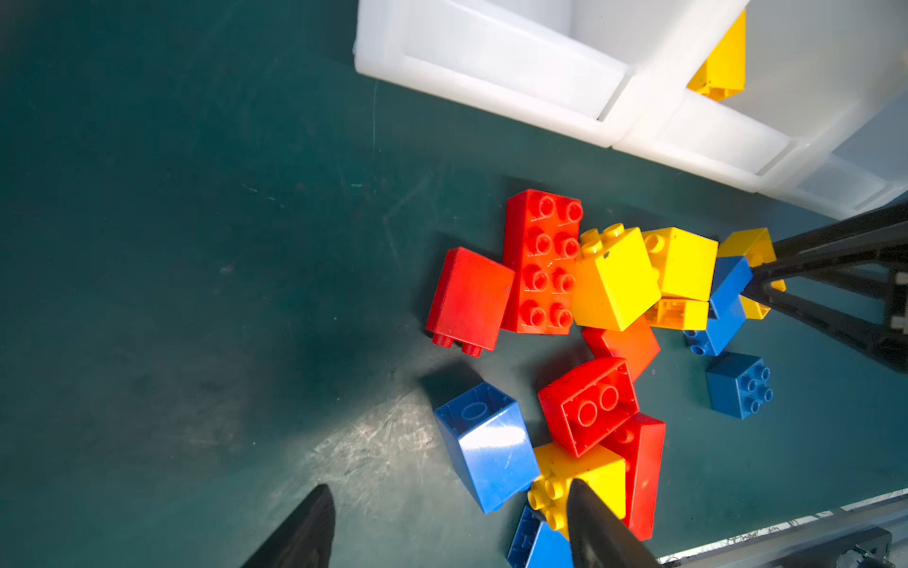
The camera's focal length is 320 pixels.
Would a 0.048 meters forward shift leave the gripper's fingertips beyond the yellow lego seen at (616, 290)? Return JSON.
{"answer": false}
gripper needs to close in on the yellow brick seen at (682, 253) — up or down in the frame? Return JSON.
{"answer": "up"}
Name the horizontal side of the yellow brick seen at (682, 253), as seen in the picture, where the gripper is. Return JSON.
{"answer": "left"}
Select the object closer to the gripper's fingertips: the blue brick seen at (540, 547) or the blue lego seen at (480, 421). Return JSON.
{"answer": "blue lego"}
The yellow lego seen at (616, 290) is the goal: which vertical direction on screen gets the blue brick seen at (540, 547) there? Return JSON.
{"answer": "up"}
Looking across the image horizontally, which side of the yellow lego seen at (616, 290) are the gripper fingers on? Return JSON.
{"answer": "left"}
